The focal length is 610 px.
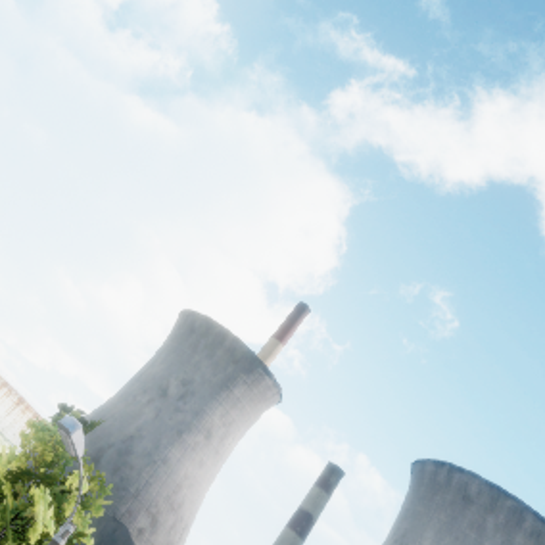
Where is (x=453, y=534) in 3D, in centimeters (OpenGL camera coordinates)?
(2232, -3172, -8612)

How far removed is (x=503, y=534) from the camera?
8491 cm

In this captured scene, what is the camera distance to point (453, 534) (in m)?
86.1

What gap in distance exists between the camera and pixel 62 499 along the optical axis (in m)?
18.1

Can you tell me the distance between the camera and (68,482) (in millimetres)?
18603

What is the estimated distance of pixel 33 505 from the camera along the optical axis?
58.0ft

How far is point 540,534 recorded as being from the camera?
85027mm

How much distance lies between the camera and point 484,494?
286 feet

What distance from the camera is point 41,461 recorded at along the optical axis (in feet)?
61.2

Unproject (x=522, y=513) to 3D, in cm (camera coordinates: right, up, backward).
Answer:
(3076, -2875, -8548)

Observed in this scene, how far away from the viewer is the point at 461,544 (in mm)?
85215
